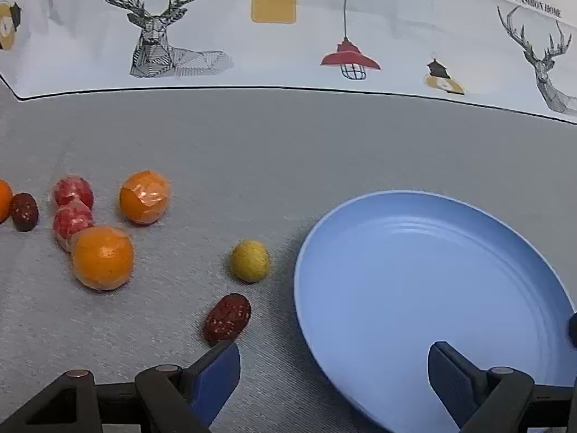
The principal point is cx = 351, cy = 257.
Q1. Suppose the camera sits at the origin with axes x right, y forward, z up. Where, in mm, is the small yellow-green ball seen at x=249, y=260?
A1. (-54, 248, -6)

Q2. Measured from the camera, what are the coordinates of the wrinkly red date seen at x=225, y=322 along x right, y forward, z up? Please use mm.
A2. (-62, 217, -40)

